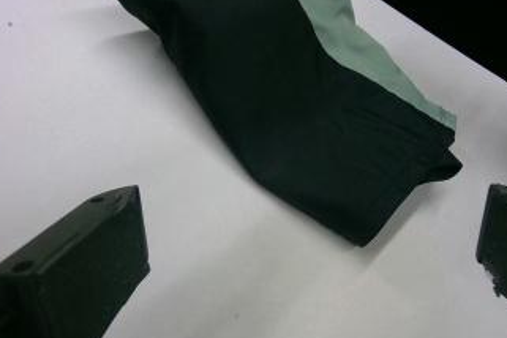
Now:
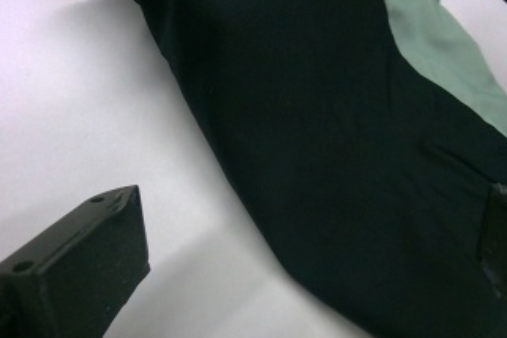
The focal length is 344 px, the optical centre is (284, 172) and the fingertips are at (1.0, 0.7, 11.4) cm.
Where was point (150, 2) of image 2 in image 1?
[163, 25]
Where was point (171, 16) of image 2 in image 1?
[176, 32]
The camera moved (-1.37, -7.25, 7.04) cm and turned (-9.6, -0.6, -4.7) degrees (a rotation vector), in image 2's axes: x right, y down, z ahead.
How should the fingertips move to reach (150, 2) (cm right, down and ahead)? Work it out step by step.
Match in image 1: (163, 25)
Lens distortion: small
Without the rotation = (163, 25) rotated by (9.6, 0.6, 4.7) degrees = (172, -59)
Shift in y = -59 - 2 = -61 px
Pixels from centre = -59 - 172 = -231 px
Depth = (focal length * move down - pixels from centre * move ahead) / shift = (344 * (-7.25) - (-231) * 7.04) / (-61) = (-2494 - (-1626.24)) / (-61) = -867.76 / (-61) = 14.2 cm
Right of the camera = (x - centre x) * depth / focal length = (150 - 284) * 14.2 / 344 = -5.5 cm
Down from the camera = (y - centre y) * depth / focal length = (2 - 172) * 14.2 / 344 = -7.0 cm
From the fingertips = (right, down, depth) - fingertips = (-5.5, -7.0, 14.2) - (1.0, 0.7, 11.4) = (-6.5, -7.7, 2.8) cm
Between the fingers? no
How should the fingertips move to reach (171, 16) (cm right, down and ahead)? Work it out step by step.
Match in image 1: (176, 32)
Lens distortion: small
Without the rotation = (176, 32) rotated by (9.6, 0.6, 4.7) degrees = (186, -50)
Shift in y = -50 - 16 = -66 px
Pixels from centre = -50 - 172 = -222 px
Depth = (focal length * move down - pixels from centre * move ahead) / shift = (344 * (-7.25) - (-222) * 7.04) / (-66) = (-2494 - (-1562.88)) / (-66) = -931.12 / (-66) = 14.1 cm
Right of the camera = (x - centre x) * depth / focal length = (171 - 284) * 14.1 / 344 = -4.6 cm
Down from the camera = (y - centre y) * depth / focal length = (16 - 172) * 14.1 / 344 = -6.4 cm
From the fingertips = (right, down, depth) - fingertips = (-4.6, -6.4, 14.1) - (1.0, 0.7, 11.4) = (-5.6, -7.1, 2.7) cm
Between the fingers? no
